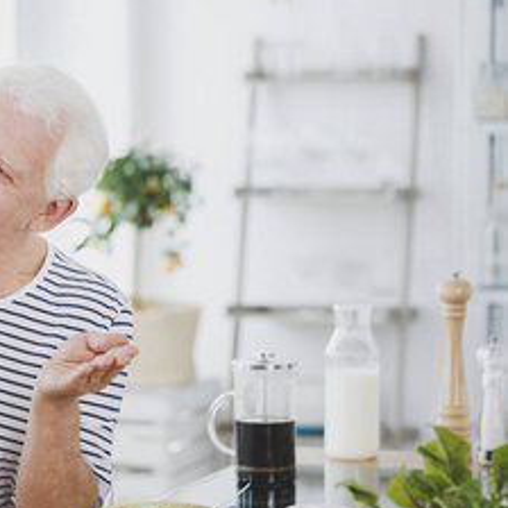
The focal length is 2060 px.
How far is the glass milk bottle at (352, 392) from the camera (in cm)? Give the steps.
Edge pixels: (352, 304), (351, 461)
Real span ≈ 26.8 cm
Apparent span = √((352 − 351)² + (461 − 304)²) = 157 px
Distance from the camera = focal length × real span / apparent span = 2060 × 26.8 / 157 = 351.6 cm
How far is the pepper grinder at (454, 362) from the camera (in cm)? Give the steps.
Edge pixels: (454, 273), (454, 433)
Real span ≈ 28.1 cm
Apparent span = 433 − 273 = 160 px
Distance from the camera = focal length × real span / apparent span = 2060 × 28.1 / 160 = 361.8 cm
